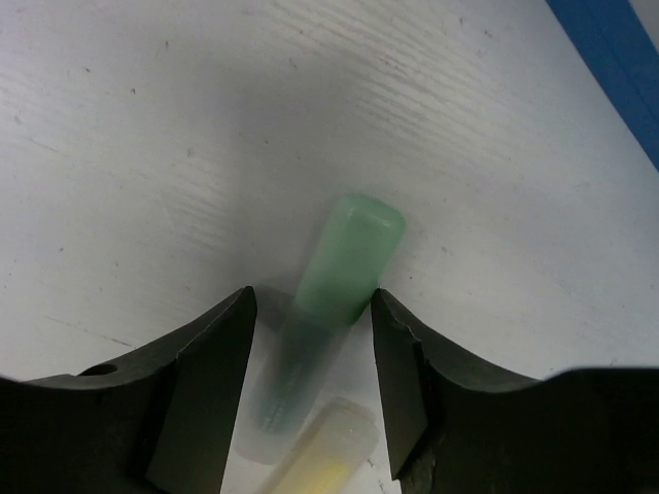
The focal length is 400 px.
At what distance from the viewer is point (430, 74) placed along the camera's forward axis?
4.82 inches

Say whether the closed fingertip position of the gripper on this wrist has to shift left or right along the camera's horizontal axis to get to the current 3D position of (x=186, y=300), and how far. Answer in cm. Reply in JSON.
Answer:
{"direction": "left", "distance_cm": 4.6}

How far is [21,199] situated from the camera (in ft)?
0.435

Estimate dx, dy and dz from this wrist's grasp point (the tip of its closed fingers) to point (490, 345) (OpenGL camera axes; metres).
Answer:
(0.071, -0.020, -0.011)

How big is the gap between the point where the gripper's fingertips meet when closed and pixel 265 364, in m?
0.036

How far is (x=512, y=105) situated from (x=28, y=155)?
15.5cm

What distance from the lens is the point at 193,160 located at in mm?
130

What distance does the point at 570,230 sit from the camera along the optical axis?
14.3 cm

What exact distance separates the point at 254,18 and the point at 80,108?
0.060m

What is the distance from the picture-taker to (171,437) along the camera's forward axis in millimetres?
71

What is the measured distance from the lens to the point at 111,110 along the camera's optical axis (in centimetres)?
12.3

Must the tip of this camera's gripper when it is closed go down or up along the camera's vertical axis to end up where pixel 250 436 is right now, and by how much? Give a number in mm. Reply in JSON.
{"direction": "down", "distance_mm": 60}

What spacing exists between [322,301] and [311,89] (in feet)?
0.228

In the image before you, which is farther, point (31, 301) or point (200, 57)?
point (31, 301)

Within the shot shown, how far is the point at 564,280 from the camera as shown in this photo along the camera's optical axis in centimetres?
15.1

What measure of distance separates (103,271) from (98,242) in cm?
1.1

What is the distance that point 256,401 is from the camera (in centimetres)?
16.4

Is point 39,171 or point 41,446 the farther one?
point 39,171

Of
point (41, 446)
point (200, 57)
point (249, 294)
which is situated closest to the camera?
point (41, 446)

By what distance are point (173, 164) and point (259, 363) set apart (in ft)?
0.271

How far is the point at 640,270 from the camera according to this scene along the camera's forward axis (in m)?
0.150

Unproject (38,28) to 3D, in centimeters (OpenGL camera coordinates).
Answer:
(-8.3, 6.4, -11.4)

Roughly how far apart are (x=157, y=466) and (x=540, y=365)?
15.2 centimetres

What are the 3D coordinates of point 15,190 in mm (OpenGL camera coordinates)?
(-104, 21, -132)

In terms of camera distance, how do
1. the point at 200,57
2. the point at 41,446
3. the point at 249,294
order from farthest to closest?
the point at 249,294, the point at 200,57, the point at 41,446

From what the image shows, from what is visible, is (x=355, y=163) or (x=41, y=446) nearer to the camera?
(x=41, y=446)

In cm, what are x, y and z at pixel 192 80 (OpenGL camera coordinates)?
(-4.2, 5.2, -12.1)
